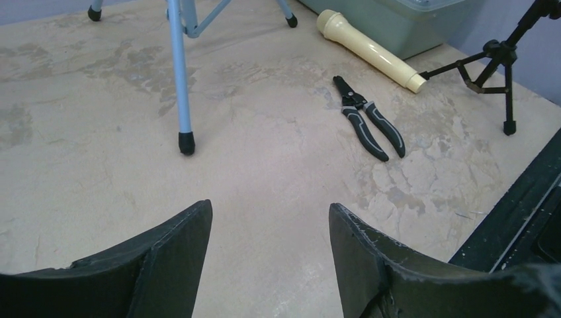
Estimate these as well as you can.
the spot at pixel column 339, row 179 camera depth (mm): 355
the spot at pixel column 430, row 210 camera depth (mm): 342
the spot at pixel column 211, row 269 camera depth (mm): 275
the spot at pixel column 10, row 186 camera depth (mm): 304
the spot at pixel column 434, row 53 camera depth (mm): 570
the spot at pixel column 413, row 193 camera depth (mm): 355
